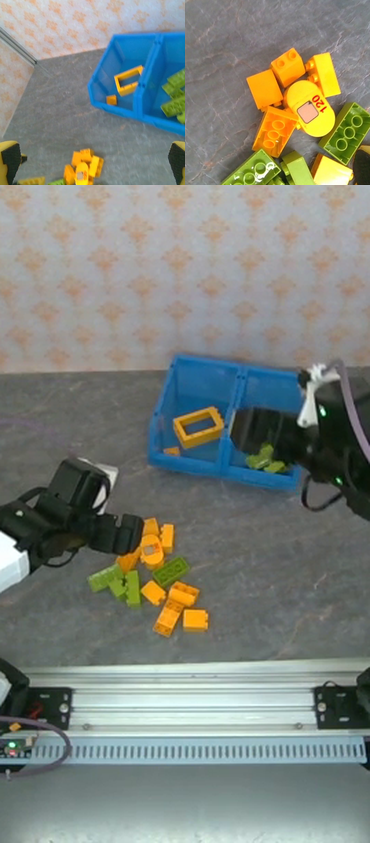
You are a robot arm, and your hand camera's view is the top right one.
camera-nearest of the point at (224, 175) and the point at (339, 69) ... The point at (224, 175)
which nearer the point at (329, 4) or the point at (268, 159) ... The point at (268, 159)
farther target (the point at (351, 87), the point at (255, 151)) ... The point at (351, 87)
Distance (the point at (255, 151), the point at (329, 4)) ... 21.2 cm
the point at (248, 10) depth (from camera) ... 24.5 cm
